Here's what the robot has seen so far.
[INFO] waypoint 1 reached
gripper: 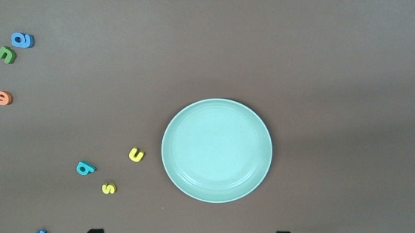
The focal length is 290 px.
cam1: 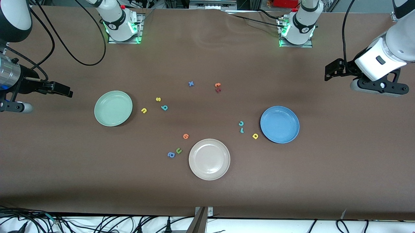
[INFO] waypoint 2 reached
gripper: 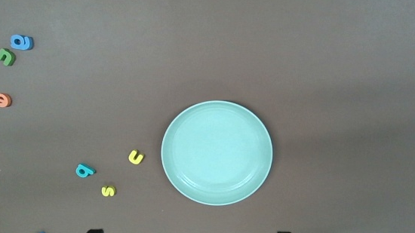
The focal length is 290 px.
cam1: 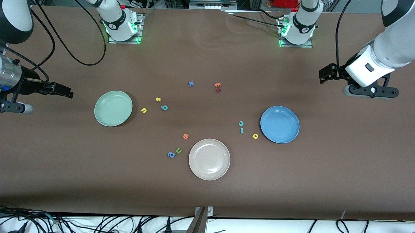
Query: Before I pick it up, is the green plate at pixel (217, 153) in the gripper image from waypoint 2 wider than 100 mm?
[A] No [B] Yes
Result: B
